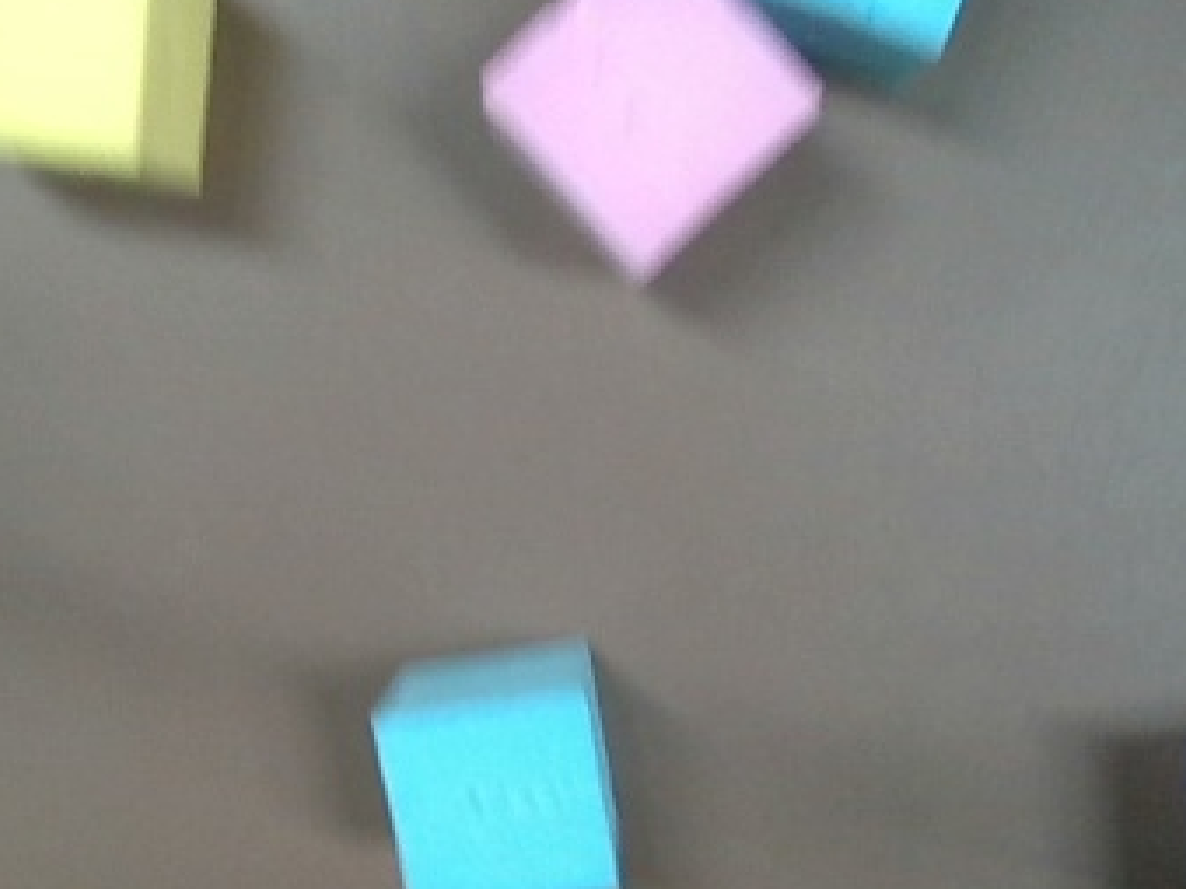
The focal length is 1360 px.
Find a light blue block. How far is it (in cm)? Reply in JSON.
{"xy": [498, 785], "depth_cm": 37.2}
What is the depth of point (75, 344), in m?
0.420
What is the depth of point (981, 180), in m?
0.385
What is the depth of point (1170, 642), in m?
0.407
